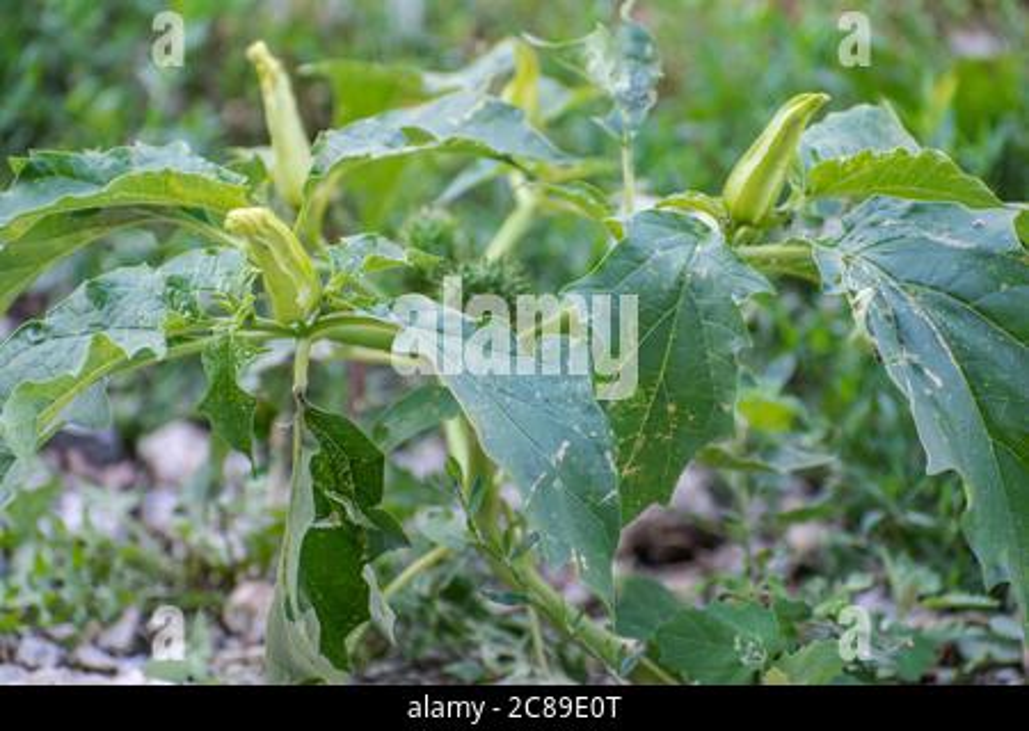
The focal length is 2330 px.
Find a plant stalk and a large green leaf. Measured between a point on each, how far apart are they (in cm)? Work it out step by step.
Plant stalk: at (531, 574), depth: about 82.1 cm
Large green leaf: at (673, 346), depth: about 72.7 cm
Difference in the image plane: about 9.1 cm
Depth difference = 82.1 - 72.7 = 9.4 cm
Straight-line distance = sqrt(difference in the image plane^2 + depth difference^2) = sqrt(9.1^2 + 9.4^2) = 13.1 cm
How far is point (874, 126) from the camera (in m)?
0.820
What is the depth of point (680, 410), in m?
0.732
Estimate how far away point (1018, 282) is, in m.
0.728
